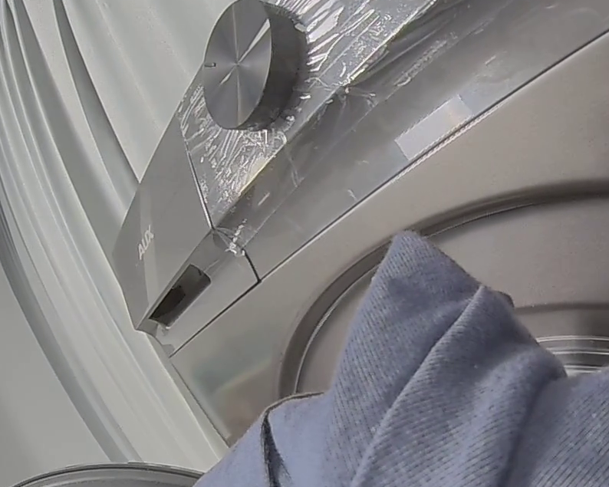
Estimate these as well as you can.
Prompt: What is the distance between the camera and the point at (474, 8), in cm?
Response: ~11.1 centimetres

Prompt: The point at (204, 296) and the point at (492, 202): which one is nearer to the camera?
Response: the point at (492, 202)

Prompt: Tell me if the point at (476, 176) is farther away than the point at (74, 245).
Response: no

Prompt: Which one is closer up, the point at (581, 165) or the point at (426, 159)?
Response: the point at (581, 165)

Prompt: Measure the point at (74, 245) to the point at (581, 165), straight line. (in cm)
Response: ~164.1 centimetres

